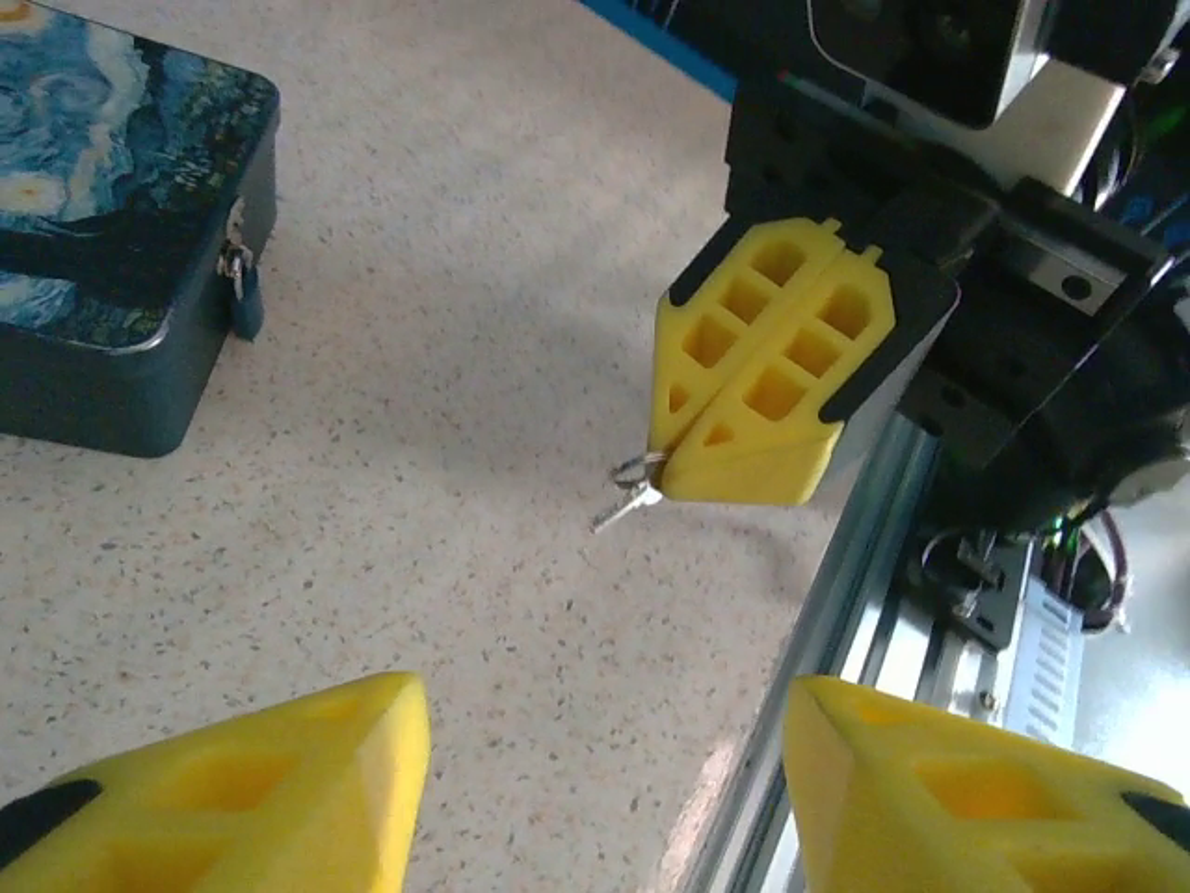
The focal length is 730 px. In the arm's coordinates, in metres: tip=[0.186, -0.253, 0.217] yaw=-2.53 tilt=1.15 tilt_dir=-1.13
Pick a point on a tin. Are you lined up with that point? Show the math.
Tin: at (95, 205)
Spot straight below the gripper: (395, 877)
Error right in the picture ~ -0.156 m
Error up in the picture ~ 0.200 m
Picture right, in the arm's axes = (cos(yaw), sin(yaw)) = (cos(-2.53), sin(-2.53)) = (-0.819, -0.574)
Picture up, in the arm's axes = (-sin(yaw), cos(yaw)) = (0.574, -0.819)
Move = error right * picture right + error up * picture up = -0.156 * (-0.819, -0.574) + 0.200 * (0.574, -0.819) = (0.243, -0.074) m
Goal = tip + move = (0.186, -0.253) + (0.243, -0.074) = (0.429, -0.327) m
Length of the move = sqrt(0.243**2 + (-0.074)**2) = 0.254 m
Lined up (within 0.02 m)? 0.254 >= 0.02, so no
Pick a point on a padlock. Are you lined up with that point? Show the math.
Padlock: at (244, 296)
Spot straight below the gripper: (395, 877)
Error right in the picture ~ -0.111 m
Error up in the picture ~ 0.218 m
Picture right, in the arm's axes = (cos(yaw), sin(yaw)) = (cos(-2.53), sin(-2.53)) = (-0.819, -0.574)
Picture up, in the arm's axes = (-sin(yaw), cos(yaw)) = (0.574, -0.819)
Move = error right * picture right + error up * picture up = -0.111 * (-0.819, -0.574) + 0.218 * (0.574, -0.819) = (0.216, -0.115) m
Goal = tip + move = (0.186, -0.253) + (0.216, -0.115) = (0.402, -0.368) m
Length of the move = sqrt(0.216**2 + (-0.115)**2) = 0.245 m
Lined up (within 0.02 m)? 0.245 >= 0.02, so no
